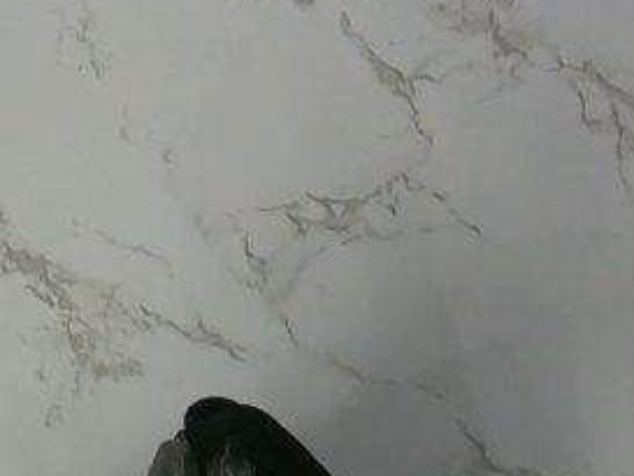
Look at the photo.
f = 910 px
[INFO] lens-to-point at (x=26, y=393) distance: 23.1 centimeters
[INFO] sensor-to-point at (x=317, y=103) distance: 21.0 centimeters
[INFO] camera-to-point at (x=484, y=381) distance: 18.3 centimeters
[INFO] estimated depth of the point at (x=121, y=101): 23.4 centimeters
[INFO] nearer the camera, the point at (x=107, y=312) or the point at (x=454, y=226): the point at (x=454, y=226)
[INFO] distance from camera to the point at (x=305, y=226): 20.6 centimeters
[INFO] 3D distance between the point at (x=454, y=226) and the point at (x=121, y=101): 9.5 centimeters
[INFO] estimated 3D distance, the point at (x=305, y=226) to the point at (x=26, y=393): 8.9 centimeters
